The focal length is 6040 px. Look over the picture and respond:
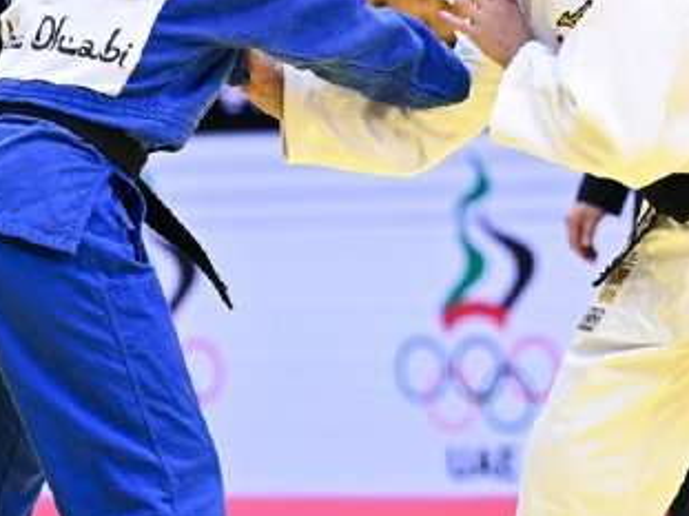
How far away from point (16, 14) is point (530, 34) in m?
0.75

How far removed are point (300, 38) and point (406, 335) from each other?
8154mm

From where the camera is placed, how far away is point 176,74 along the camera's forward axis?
845cm

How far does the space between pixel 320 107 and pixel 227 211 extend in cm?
797

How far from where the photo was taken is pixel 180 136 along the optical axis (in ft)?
28.1

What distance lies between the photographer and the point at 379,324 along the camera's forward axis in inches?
655

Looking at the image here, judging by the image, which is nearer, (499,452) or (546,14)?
(546,14)

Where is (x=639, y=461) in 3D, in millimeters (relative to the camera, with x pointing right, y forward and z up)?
(434, 8900, -300)

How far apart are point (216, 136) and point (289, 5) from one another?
8.46 m

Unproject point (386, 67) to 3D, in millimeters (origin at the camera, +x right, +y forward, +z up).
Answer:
(60, 8562, 270)

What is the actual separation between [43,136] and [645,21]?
2.78 ft

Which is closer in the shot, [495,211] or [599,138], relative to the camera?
[599,138]

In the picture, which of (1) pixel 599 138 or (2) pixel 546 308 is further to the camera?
(2) pixel 546 308

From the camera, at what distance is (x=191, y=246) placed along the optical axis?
8.70 metres

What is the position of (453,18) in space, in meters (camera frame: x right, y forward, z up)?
(0.16, 8.65, 0.34)

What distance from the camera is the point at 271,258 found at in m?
16.8

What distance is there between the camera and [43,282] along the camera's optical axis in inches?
323

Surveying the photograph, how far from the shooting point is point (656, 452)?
8.95 m

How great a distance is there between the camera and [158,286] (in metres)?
8.54

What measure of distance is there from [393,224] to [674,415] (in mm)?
7679

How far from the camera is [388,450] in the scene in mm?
16569
